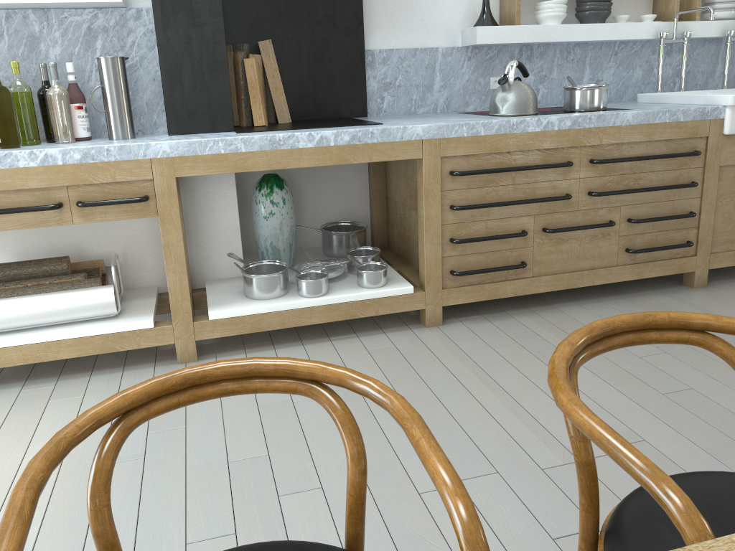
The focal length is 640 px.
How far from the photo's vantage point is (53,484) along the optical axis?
6.45ft

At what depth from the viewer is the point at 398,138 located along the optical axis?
2801 mm

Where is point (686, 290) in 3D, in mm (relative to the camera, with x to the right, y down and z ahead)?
(1719, 182, 3429)

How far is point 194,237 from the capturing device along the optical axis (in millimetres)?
3169

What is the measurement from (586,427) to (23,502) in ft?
2.31

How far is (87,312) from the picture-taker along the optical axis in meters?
2.66

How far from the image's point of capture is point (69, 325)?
2.69 meters

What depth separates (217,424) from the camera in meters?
2.28

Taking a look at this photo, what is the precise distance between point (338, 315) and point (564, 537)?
1509 millimetres

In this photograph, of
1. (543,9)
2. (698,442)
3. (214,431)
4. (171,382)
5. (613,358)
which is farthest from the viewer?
(543,9)

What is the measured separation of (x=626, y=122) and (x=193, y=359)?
232 centimetres

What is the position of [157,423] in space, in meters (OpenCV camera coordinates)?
(-0.76, 0.60, 2.30)

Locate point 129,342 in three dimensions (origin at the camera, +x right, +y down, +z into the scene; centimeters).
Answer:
(-101, 37, 271)

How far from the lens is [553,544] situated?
1.62 m

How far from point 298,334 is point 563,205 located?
1.43 m

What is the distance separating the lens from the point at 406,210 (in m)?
3.43

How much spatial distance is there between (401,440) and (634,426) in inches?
30.9

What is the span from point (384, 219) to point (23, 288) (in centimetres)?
196

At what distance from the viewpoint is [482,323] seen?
3089 millimetres

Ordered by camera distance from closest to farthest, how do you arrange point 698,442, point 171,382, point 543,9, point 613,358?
point 171,382
point 698,442
point 613,358
point 543,9

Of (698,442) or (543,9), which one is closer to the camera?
(698,442)
